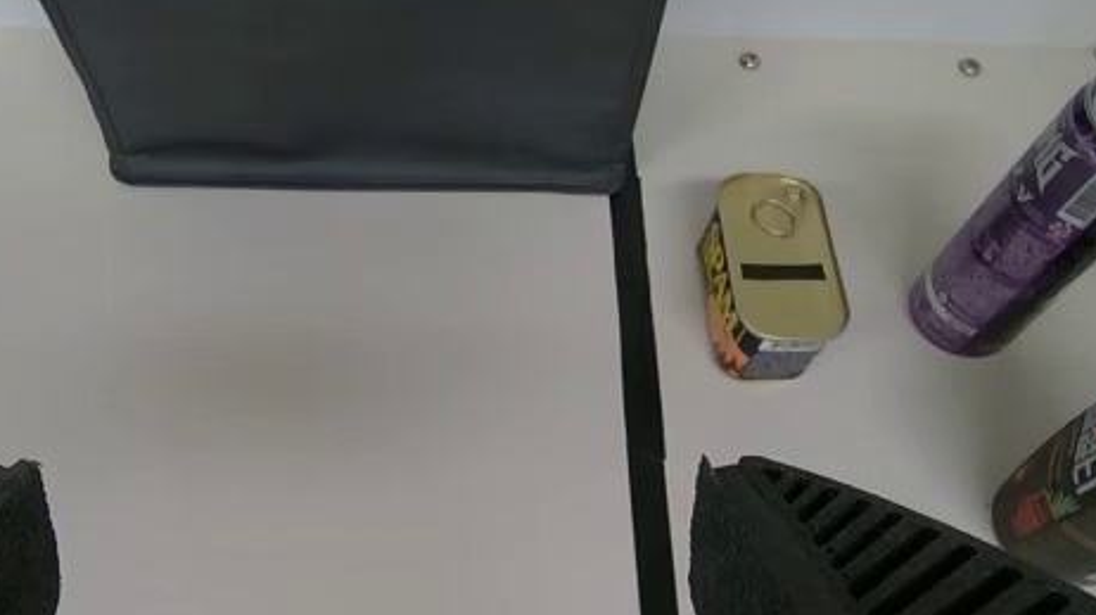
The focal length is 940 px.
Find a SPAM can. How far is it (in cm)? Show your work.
Pixel: (774, 286)
Edges: (758, 175), (787, 379)
Size in the image = sqrt((787 - 758)**2 + (379 - 175)**2) = 206 px
Real size ~ 10.9 cm
Distance = focal length * real size / size in the image = 940 * 10.9 / 206 = 49.7 cm
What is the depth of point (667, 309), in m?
0.51
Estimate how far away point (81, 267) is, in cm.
51.4
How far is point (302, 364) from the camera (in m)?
0.49
